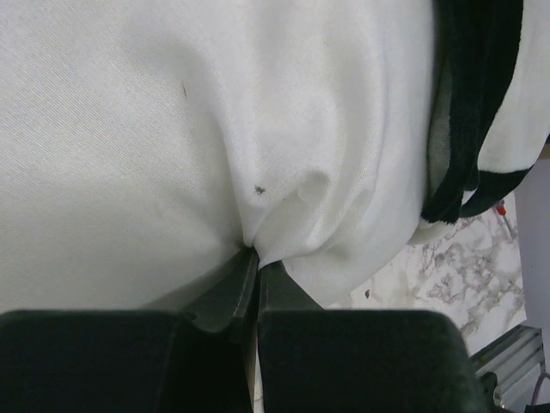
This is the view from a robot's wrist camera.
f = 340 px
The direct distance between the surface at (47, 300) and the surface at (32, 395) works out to 105 millimetres.
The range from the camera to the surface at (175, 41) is 104 millimetres.
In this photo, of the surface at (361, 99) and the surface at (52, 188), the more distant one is the surface at (361, 99).
